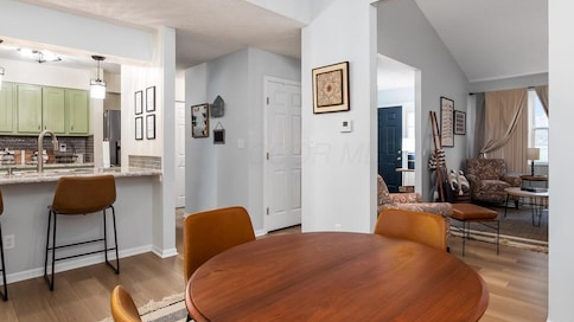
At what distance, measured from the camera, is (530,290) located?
238 cm

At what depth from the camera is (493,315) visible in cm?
207

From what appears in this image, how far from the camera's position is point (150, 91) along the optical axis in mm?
3809

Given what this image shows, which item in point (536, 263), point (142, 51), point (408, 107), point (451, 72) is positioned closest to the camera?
point (536, 263)

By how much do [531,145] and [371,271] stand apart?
6490 millimetres

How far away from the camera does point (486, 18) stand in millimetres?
4633

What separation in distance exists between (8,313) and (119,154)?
4.07m

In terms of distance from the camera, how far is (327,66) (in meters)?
3.06

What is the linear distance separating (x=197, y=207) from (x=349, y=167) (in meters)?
3.08

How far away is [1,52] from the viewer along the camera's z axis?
5068mm

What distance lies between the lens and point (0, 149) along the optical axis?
567 centimetres

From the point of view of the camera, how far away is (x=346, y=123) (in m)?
2.94

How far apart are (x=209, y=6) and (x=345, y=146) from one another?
5.64 feet

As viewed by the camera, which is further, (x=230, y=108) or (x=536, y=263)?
(x=230, y=108)

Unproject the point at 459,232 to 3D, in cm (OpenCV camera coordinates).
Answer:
(220, 91, 399)

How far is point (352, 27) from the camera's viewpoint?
9.40 ft

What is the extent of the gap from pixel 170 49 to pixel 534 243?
14.7 ft

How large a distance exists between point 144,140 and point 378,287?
142 inches

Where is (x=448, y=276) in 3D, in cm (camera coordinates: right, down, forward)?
(56, 40, 109)

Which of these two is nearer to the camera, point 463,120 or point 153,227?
point 153,227

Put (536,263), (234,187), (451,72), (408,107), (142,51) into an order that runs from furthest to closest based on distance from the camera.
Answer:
(408,107) > (451,72) > (234,187) > (142,51) > (536,263)

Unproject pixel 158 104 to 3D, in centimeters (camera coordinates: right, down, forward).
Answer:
(-132, -59, 358)

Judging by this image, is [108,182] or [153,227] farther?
[153,227]
